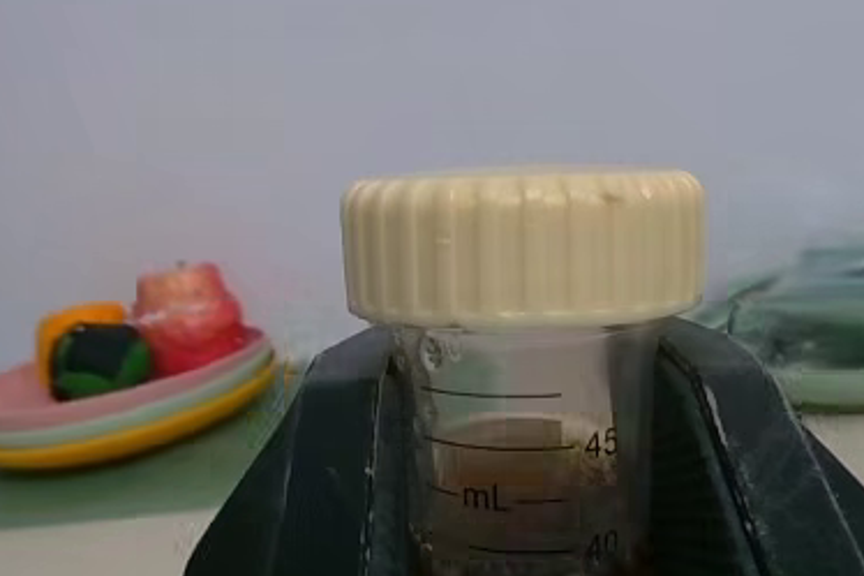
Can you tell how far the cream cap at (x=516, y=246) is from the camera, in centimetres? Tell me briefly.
From where the picture was taken, the cream cap at (x=516, y=246) is about 7.6 cm away.
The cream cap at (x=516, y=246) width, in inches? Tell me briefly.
To fit around the cream cap at (x=516, y=246), the fingers should spread 0.5 in.
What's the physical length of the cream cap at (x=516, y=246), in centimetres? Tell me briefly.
Judging from the image, the cream cap at (x=516, y=246) is about 3.3 cm long.
